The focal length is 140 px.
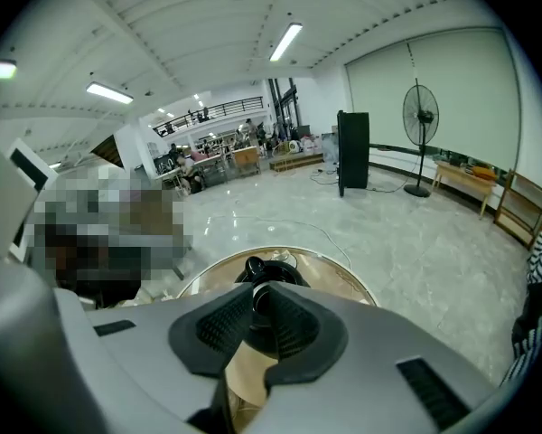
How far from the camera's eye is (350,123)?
1348 mm

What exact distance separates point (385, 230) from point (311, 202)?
89.0cm

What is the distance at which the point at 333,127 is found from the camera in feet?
10.361

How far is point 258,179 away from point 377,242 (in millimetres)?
2649

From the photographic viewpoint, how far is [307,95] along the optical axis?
3458 mm

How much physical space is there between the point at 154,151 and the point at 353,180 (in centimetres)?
608.0

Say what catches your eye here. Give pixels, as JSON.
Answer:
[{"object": "teapot", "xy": [266, 270]}]

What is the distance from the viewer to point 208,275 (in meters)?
0.457

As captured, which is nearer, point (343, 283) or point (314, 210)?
point (343, 283)

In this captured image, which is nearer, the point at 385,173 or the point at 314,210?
the point at 314,210

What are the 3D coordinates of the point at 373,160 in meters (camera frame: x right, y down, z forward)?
(2.291, -1.232, 2.528)

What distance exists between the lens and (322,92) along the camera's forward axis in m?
2.881

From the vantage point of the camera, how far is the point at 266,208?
180.1 cm

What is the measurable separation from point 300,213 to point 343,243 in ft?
2.009

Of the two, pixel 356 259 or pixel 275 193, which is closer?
pixel 356 259

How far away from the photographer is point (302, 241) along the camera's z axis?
114.6cm

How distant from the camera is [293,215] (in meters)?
1.523

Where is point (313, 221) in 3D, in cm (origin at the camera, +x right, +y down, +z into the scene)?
(42.7, 4.2, 136.2)
